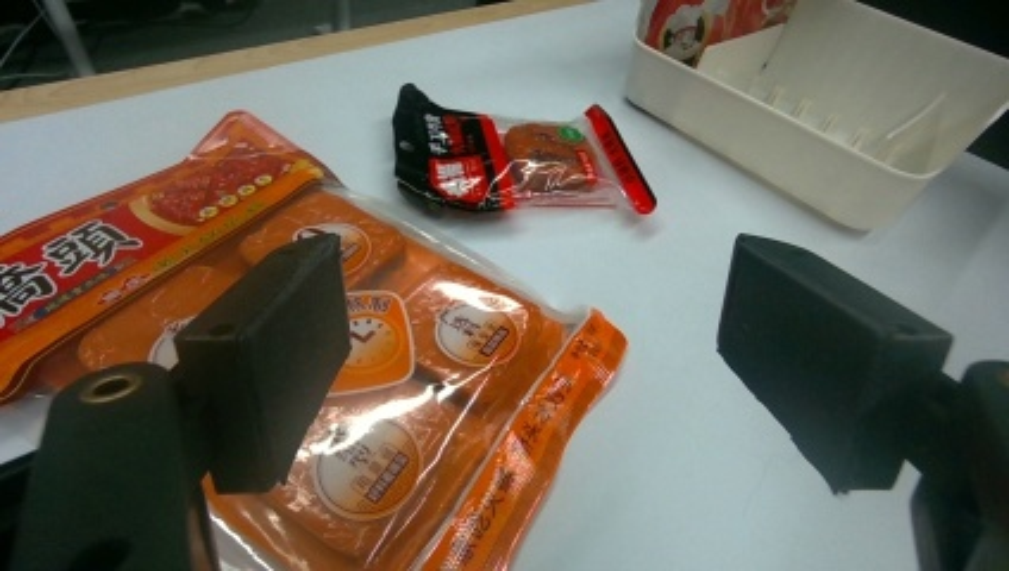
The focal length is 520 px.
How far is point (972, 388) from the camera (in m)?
0.064
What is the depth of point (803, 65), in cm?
42.2
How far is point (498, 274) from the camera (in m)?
0.267
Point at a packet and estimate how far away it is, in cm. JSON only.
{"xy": [481, 162], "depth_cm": 31.1}
